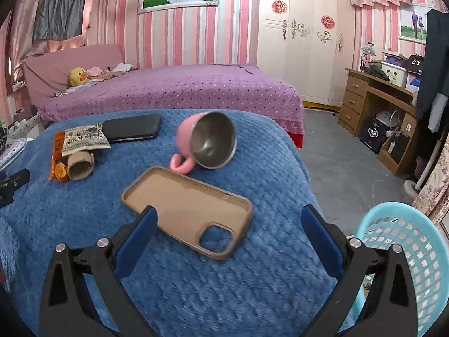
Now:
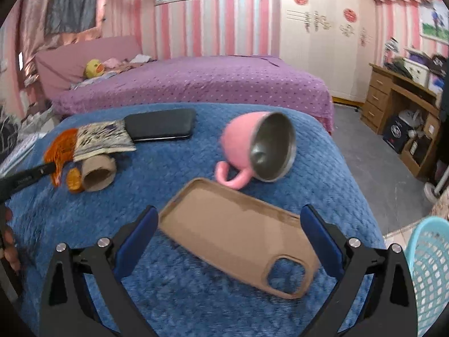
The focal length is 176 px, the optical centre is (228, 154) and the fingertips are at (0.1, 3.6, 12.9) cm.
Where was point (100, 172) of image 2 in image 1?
[82, 164]
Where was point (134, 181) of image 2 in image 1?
[108, 171]
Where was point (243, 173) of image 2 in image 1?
[187, 161]
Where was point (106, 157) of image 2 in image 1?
[87, 153]
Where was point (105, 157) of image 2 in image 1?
[86, 152]
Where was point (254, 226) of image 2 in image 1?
[193, 200]
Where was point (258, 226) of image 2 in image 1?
[196, 200]
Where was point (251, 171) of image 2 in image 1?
[193, 159]
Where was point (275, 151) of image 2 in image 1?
[219, 145]
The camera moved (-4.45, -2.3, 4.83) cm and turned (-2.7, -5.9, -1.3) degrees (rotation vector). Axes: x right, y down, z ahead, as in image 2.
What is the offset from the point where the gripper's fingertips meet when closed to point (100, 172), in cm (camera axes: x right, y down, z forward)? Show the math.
Same point in image 1: (82, 164)
Lens distortion: significant, but it mostly cancels in the depth
With the camera's turn undone = (82, 164) rotated by (2.7, 5.9, 1.3) degrees = (110, 152)
Parallax in y = 152 - 172 = -20 px
Pixels from centre = 152 - 154 = -2 px
Depth = (focal length × move down - pixels from centre × move ahead) / parallax = (176 × (-2.3) - (-2) × 4.83) / (-20) = (-404.8 - (-9.66)) / (-20) = -395.14 / (-20) = 19.8 cm
Right of the camera ≈ -17.9 cm
Down from the camera ≈ 2.5 cm
Offset = (right, down, depth) - fingertips = (-17.9, 2.5, 19.8) - (0.1, 3.6, 12.9) = (-18.0, -1.1, 6.9) cm
Between the fingers? no
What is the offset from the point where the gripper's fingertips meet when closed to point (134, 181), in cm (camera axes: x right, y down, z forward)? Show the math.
Same point in image 1: (108, 171)
Lens distortion: significant, but it mostly cancels in the depth
With the camera's turn undone = (108, 171) rotated by (2.7, 5.9, 1.3) degrees = (133, 160)
Parallax in y = 160 - 181 = -21 px
Pixels from centre = 160 - 154 = 6 px
Depth = (focal length × move down - pixels from centre × move ahead) / parallax = (176 × (-2.3) - 6 × 4.83) / (-21) = (-404.8 - 28.98) / (-21) = -433.78 / (-21) = 20.7 cm
Right of the camera ≈ -12.4 cm
Down from the camera ≈ 3.6 cm
Offset = (right, down, depth) - fingertips = (-12.4, 3.6, 20.7) - (0.1, 3.6, 12.9) = (-12.5, 0.0, 7.8) cm
Between the fingers? no
